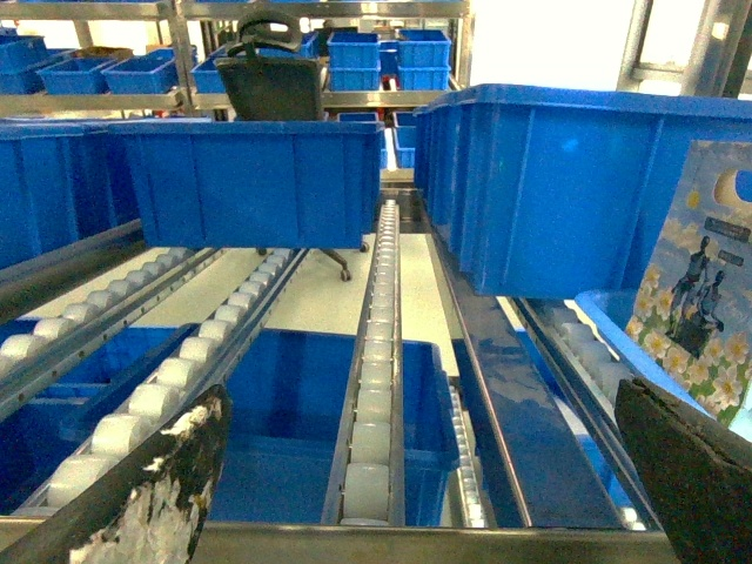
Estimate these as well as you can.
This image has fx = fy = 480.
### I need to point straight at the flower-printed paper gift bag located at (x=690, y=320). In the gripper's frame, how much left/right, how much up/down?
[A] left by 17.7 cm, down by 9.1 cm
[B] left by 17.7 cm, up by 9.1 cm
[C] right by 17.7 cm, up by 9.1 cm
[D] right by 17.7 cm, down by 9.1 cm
D

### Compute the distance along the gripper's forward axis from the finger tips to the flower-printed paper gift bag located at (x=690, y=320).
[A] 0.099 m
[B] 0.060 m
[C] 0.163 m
C

